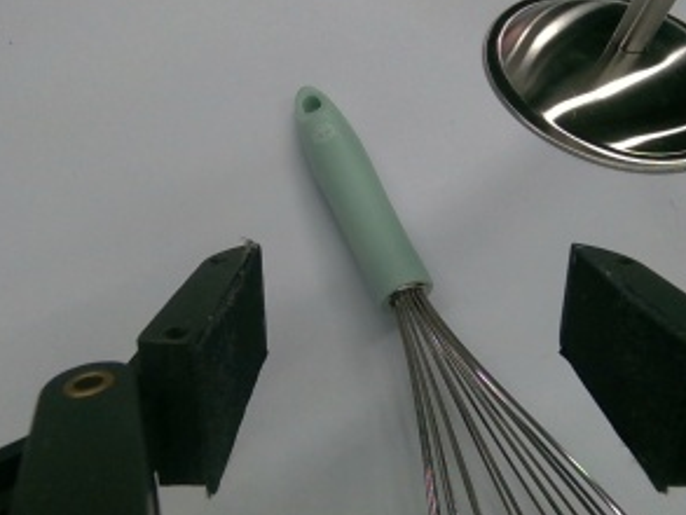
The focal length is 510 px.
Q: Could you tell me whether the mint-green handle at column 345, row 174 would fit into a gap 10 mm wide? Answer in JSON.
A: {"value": false}
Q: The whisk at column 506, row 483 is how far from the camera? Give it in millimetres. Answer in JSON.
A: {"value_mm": 172}
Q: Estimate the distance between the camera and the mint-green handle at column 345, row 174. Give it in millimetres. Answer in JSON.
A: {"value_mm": 212}
